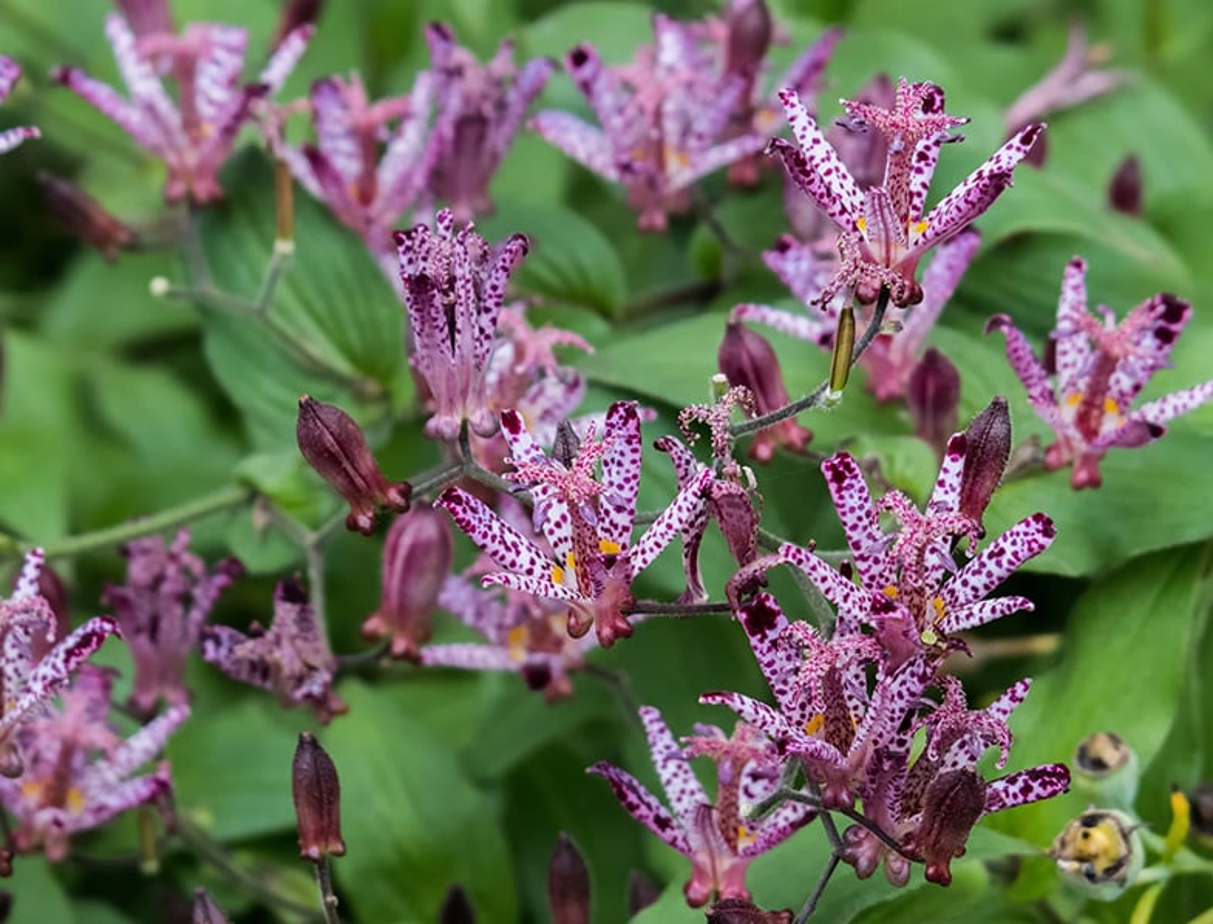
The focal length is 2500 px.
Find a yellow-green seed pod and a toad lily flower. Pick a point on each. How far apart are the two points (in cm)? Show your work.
Yellow-green seed pod: pixel (1099, 853), depth: about 28.0 cm
Toad lily flower: pixel (918, 557), depth: about 26.9 cm
Difference in the image plane: about 4.0 cm
Depth difference = 28.0 - 26.9 = 1.1 cm
Distance = sqrt(difference in the image plane^2 + depth difference^2) = sqrt(4.0^2 + 1.1^2) = 4.1 cm
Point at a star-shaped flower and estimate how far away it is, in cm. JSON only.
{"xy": [577, 523], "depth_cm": 27.3}
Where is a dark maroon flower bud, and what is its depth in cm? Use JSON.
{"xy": [411, 580], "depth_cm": 31.2}
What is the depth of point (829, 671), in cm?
26.4
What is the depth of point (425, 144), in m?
0.353
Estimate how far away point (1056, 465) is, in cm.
31.0
